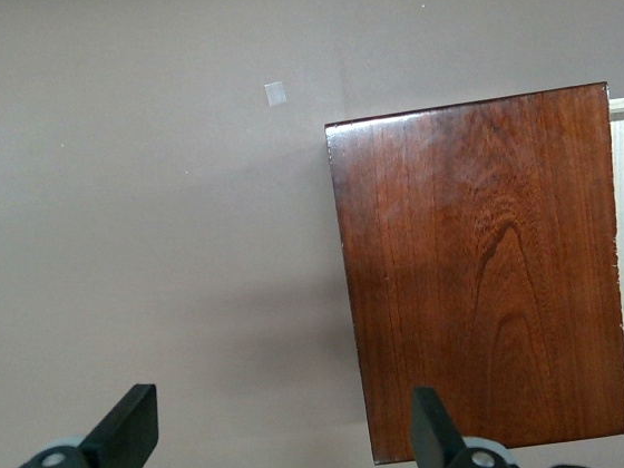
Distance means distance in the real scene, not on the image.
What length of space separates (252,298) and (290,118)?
10.28 inches

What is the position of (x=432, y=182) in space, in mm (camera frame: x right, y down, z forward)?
(111, -47, 395)

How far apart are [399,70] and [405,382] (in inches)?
15.79

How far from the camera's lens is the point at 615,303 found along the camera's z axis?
40.6 cm

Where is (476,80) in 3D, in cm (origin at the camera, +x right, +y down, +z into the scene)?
(22.2, -20.7, 58.1)

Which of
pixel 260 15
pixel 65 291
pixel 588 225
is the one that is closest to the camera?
pixel 588 225

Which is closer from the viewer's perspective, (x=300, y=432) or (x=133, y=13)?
(x=133, y=13)

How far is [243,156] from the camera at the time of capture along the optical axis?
0.604m

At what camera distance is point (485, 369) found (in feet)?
1.373

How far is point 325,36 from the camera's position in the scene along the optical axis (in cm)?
57.9

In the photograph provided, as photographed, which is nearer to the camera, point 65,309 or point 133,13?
point 133,13

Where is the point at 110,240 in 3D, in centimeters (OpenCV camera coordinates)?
(-29.3, 0.9, 62.6)

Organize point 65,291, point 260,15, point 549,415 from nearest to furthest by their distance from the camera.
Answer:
1. point 549,415
2. point 260,15
3. point 65,291

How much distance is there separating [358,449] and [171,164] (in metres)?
0.508

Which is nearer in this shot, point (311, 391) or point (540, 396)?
point (540, 396)

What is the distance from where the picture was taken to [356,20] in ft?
1.886

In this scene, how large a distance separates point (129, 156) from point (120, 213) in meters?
0.083

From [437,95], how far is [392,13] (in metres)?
0.123

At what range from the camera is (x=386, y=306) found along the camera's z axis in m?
0.412

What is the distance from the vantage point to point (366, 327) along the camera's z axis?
415mm

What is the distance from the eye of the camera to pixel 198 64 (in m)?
0.589

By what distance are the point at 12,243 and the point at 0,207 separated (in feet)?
0.178

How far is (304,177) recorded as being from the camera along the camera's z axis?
606 millimetres
